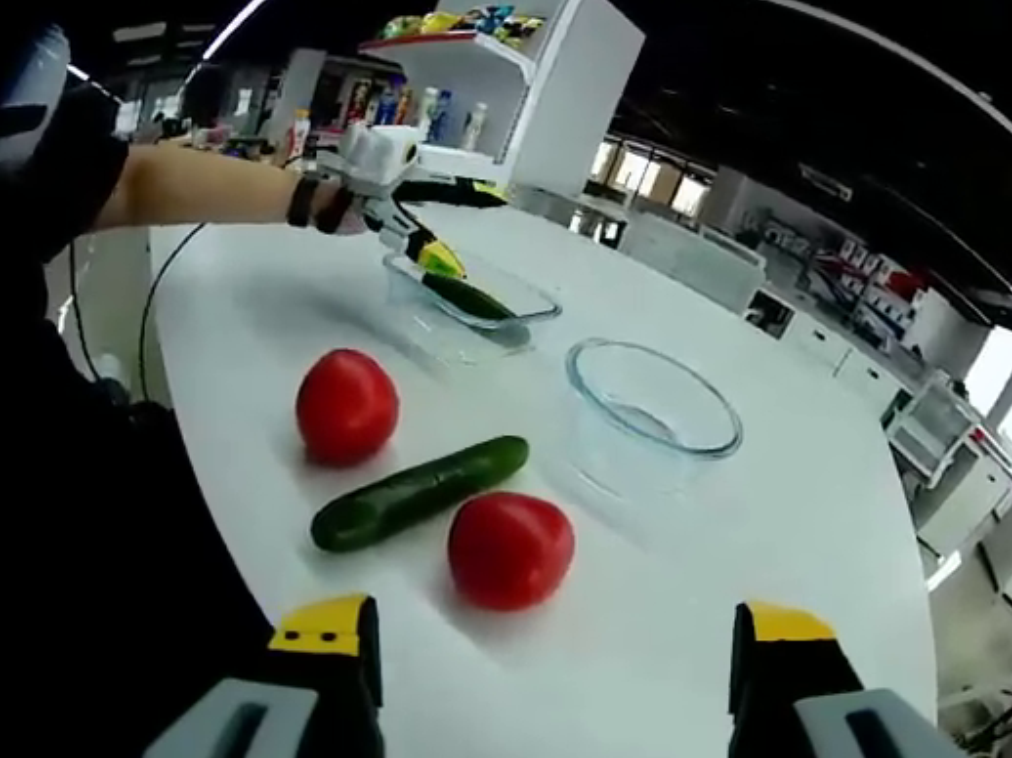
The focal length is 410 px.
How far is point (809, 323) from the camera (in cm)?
200.1
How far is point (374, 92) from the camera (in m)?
1.002
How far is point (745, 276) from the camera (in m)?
1.077
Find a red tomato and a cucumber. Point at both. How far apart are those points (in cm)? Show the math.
Red tomato: pixel (510, 542), depth ≈ 18.9 cm
Cucumber: pixel (411, 495), depth ≈ 21.8 cm
Gap in the image plane ≈ 6.3 cm
Depth gap = 21.8 - 18.9 = 2.9 cm
Straight-line distance = √(gap in the image plane² + depth gap²) = √(6.3² + 2.9²) = 6.9 cm
